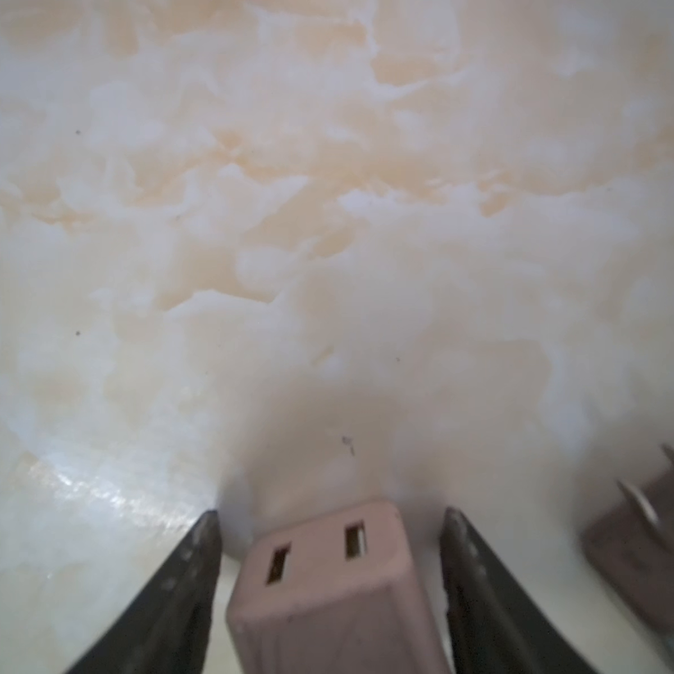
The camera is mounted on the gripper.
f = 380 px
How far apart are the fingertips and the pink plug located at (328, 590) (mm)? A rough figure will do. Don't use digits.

twenty-eight millimetres

